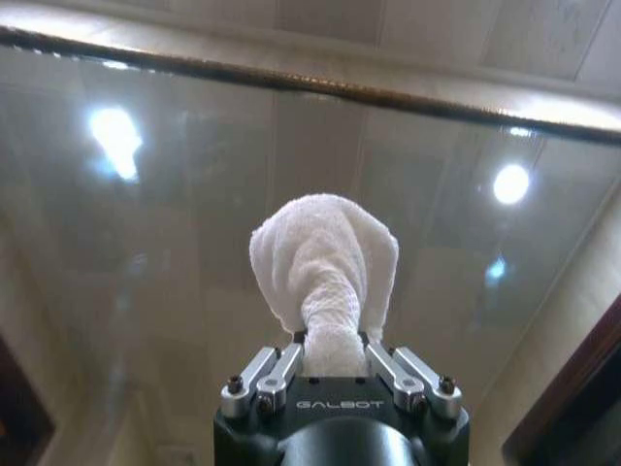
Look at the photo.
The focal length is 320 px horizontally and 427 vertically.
[INFO] farther of the surface at (24, 69) and the surface at (319, 318): surface at (24, 69)
[INFO] distance camera to the surface at (292, 180) (centimeters): 108.0
[INFO] distance camera to the surface at (448, 250) (centimeters): 118.4
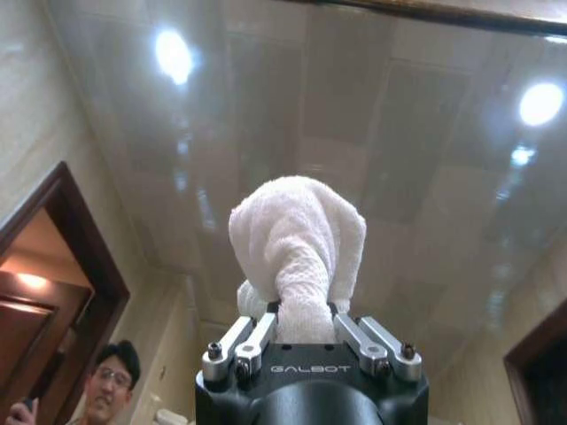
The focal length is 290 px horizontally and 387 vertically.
[INFO] farther of the surface at (157, 336) and the surface at (88, 241): surface at (157, 336)
[INFO] distance camera to the surface at (423, 28) (centimeters): 91.4
[INFO] distance camera to the surface at (207, 79) (centimeters): 114.3
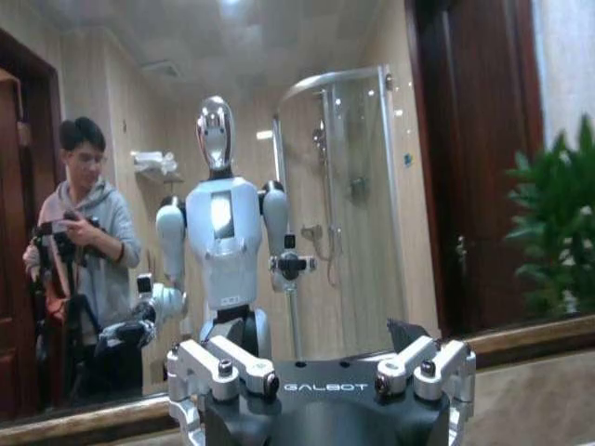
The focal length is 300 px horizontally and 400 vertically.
[INFO] farther of the surface at (73, 82) and the surface at (164, 65): surface at (164, 65)
[INFO] distance camera to the surface at (187, 93) (centimeters): 277.3
[INFO] distance camera to the surface at (234, 50) (centimeters): 235.4
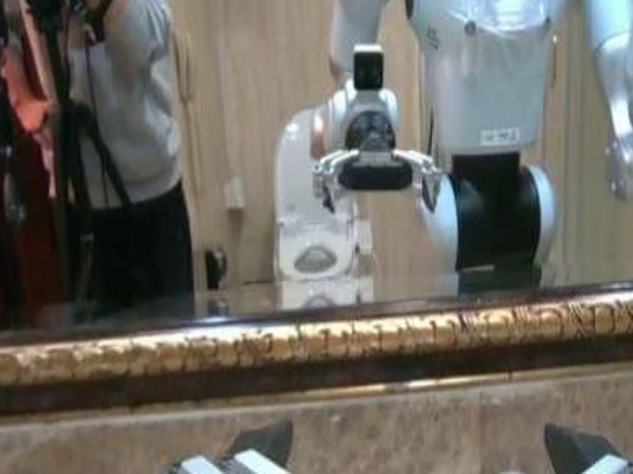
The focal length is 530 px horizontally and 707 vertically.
[INFO] farther of the surface at (579, 311) and the surface at (223, 8): surface at (223, 8)
[INFO] distance camera to the surface at (347, 136) (centimeters): 55.7
[INFO] distance camera to the surface at (31, 280) (centimeters): 148.4
